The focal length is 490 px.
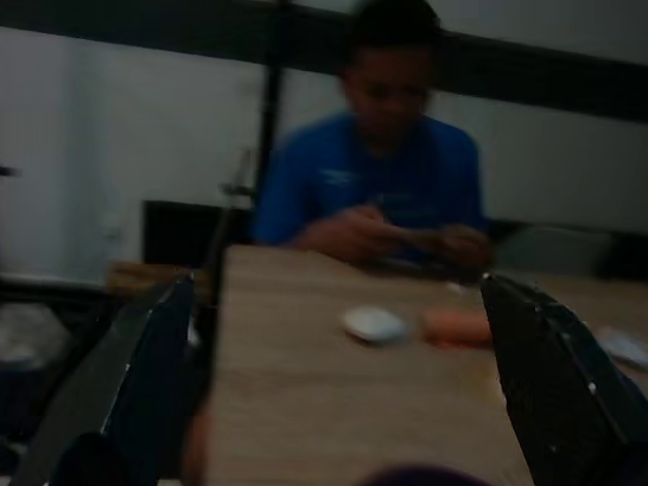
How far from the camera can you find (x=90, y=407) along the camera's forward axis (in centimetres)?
6.5

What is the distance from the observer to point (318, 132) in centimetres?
89.3

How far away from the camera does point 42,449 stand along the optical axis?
60 mm

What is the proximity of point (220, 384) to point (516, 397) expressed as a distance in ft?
1.060

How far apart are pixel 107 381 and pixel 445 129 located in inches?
35.73

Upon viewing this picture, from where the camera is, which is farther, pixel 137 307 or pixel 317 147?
pixel 317 147

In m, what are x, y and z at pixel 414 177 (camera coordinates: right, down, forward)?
(0.165, -0.120, 0.884)

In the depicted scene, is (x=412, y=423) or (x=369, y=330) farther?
(x=369, y=330)

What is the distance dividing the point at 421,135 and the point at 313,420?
647 mm

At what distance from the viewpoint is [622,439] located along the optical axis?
0.065 m

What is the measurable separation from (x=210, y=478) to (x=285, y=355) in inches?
6.16

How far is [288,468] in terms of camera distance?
0.304m

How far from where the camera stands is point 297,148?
2.932 ft

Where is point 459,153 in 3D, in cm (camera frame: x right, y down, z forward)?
(25.3, -16.7, 90.7)

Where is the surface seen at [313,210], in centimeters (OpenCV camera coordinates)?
(-1.9, -6.1, 90.5)

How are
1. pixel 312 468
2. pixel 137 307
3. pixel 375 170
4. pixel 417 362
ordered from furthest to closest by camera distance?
pixel 375 170 > pixel 417 362 > pixel 312 468 > pixel 137 307

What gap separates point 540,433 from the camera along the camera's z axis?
0.082 metres

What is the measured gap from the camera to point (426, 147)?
34.78 inches

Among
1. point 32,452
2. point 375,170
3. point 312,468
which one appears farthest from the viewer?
point 375,170

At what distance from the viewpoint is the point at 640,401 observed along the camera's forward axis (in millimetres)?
70

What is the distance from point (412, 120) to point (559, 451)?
744mm

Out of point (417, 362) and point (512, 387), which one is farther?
point (417, 362)

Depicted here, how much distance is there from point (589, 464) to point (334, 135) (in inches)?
33.08
